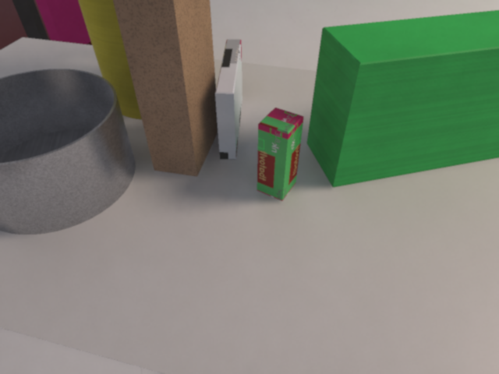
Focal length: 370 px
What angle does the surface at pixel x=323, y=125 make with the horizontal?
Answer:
90°
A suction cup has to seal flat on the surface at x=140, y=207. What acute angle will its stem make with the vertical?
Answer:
0°
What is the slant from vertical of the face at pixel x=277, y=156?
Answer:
0°
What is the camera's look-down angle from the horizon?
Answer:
44°
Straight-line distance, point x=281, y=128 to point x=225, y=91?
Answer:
2 inches
